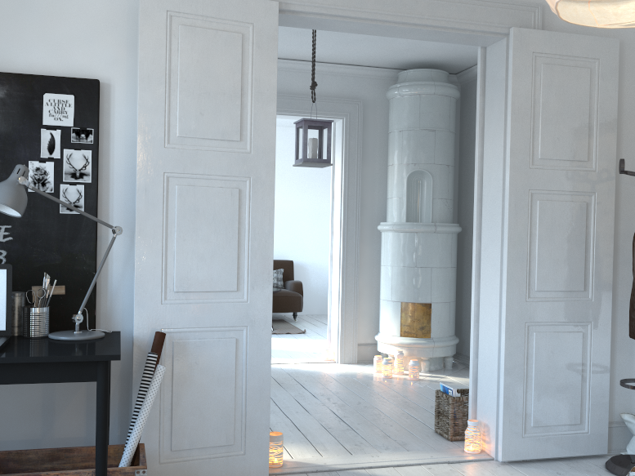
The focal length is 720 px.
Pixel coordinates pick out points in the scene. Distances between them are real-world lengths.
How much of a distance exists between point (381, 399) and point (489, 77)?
2.51m

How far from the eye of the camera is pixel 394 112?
6657 millimetres

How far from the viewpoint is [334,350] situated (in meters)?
6.95

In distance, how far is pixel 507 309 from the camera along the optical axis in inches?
152

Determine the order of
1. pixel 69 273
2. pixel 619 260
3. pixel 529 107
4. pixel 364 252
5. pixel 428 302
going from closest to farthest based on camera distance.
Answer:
pixel 69 273, pixel 529 107, pixel 619 260, pixel 428 302, pixel 364 252

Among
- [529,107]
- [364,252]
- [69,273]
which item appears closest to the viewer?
[69,273]

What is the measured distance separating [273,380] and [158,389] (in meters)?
2.99

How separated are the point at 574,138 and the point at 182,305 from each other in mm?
2286

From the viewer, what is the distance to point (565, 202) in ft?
13.0

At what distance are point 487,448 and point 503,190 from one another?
1.45m

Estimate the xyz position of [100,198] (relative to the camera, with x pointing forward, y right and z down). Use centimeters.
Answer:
(340, -102, -18)

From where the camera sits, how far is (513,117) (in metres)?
3.87

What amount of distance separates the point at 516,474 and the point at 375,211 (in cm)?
360

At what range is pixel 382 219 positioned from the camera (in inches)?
275

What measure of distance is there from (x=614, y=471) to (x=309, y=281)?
737 centimetres

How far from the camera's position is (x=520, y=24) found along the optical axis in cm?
393

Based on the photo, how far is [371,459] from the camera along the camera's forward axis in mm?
3889

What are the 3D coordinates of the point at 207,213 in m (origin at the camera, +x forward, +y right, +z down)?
(3.40, -0.52, -0.11)

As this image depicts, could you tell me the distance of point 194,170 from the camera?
338 centimetres

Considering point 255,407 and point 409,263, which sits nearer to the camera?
point 255,407

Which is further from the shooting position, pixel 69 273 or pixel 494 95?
pixel 494 95

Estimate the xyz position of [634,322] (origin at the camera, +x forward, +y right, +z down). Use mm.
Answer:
(3773, 1658, 440)

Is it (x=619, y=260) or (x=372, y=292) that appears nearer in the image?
(x=619, y=260)
